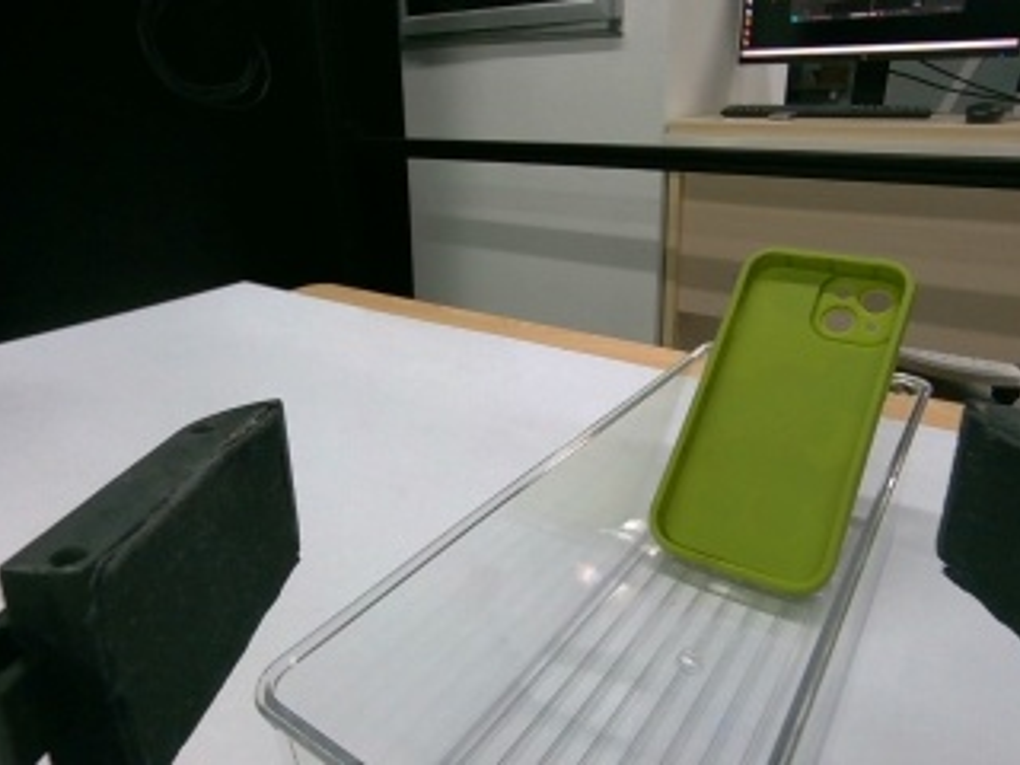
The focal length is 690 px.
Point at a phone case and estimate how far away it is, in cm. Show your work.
Pixel: (753, 502)
Edge pixels: (703, 383), (872, 439)
Span in the image = √((872 − 703)² + (439 − 383)²) = 178 px
Physical span ≈ 7.4 cm
Depth = focal length × physical span ÷ span in the image = 690 × 7.4 ÷ 178 = 28.7 cm
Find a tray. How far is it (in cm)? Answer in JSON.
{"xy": [546, 645], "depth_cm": 24.5}
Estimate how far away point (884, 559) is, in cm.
28.9
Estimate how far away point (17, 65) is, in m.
1.196
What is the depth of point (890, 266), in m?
0.299
